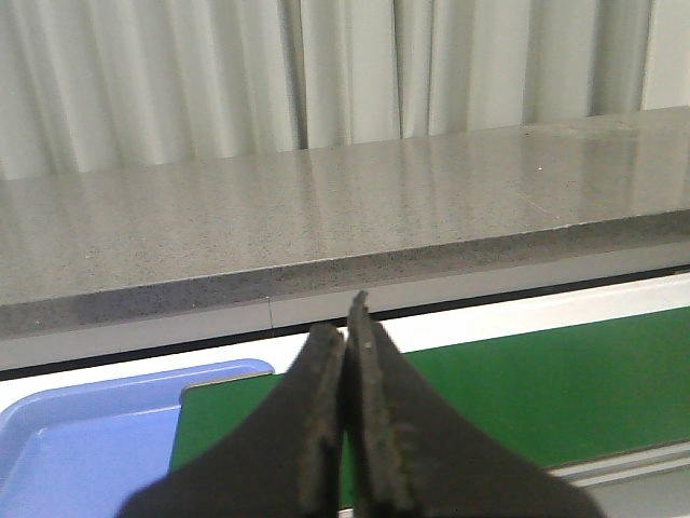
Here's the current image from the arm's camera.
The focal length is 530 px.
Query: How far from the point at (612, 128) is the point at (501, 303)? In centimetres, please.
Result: approximately 65.3 cm
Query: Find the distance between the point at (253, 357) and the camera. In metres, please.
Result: approximately 0.604 m
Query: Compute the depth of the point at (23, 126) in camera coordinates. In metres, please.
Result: approximately 1.114 m
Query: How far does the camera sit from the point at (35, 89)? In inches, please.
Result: approximately 43.1 in
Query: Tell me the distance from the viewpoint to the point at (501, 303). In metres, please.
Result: approximately 0.675 m
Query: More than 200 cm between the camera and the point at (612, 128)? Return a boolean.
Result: false
